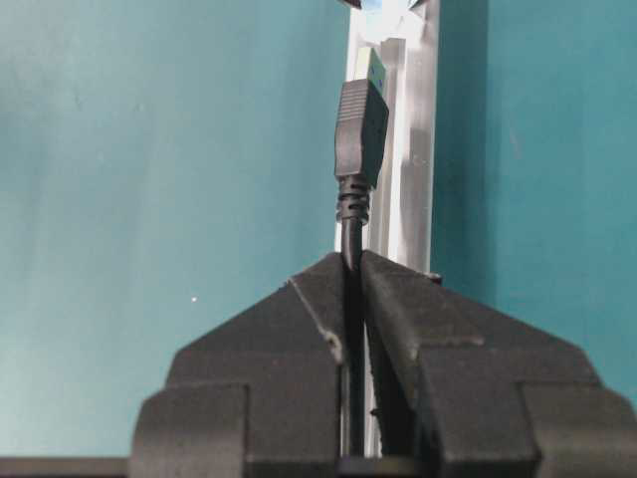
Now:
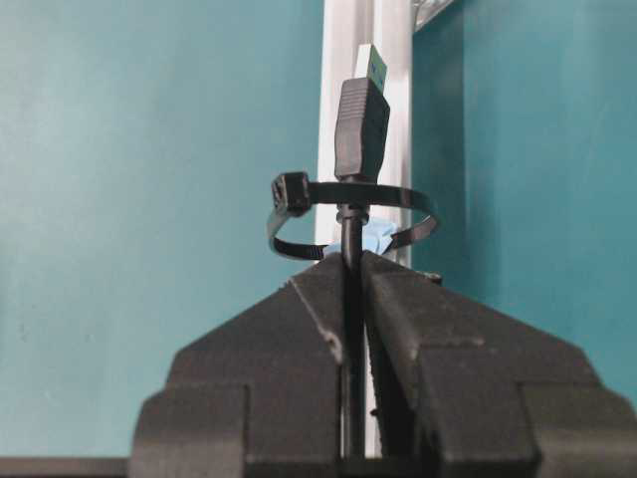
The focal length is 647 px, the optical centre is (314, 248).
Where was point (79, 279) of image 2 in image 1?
[130, 57]
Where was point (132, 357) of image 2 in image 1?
[179, 124]
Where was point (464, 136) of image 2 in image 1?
out of view
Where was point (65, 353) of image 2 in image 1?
[117, 120]
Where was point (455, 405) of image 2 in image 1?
on the gripper
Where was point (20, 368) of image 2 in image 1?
[76, 133]
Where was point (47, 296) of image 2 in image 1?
[100, 72]
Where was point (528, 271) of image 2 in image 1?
[543, 57]
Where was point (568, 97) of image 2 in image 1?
out of view
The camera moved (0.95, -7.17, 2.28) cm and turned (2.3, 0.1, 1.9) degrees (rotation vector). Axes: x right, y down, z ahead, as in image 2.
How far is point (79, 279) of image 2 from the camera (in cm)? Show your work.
Match in image 1: (130, 57)
Lens distortion: small
With the camera's turn undone = (130, 57) rotated by (-2.3, -0.1, -1.9) degrees = (125, 91)
Disparity in y = 91 − 279 = -188 px
Pixels from centre = 91 − 248 = -157 px
Depth = (focal length × move down − pixels from centre × move ahead) / disparity = (647 × (-7.17) − (-157) × 2.28) / (-188) = (-4638.99 − (-357.96)) / (-188) = -4281.03 / (-188) = 22.8 cm
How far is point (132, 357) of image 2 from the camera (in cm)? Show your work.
Match in image 1: (179, 124)
Lens distortion: small
With the camera's turn undone = (179, 124) rotated by (-2.3, -0.1, -1.9) degrees = (175, 155)
Disparity in y = 155 − 357 = -202 px
Pixels from centre = 155 − 248 = -93 px
Depth = (focal length × move down − pixels from centre × move ahead) / disparity = (647 × (-7.17) − (-93) × 2.28) / (-202) = (-4638.99 − (-212.04)) / (-202) = -4426.95 / (-202) = 21.9 cm
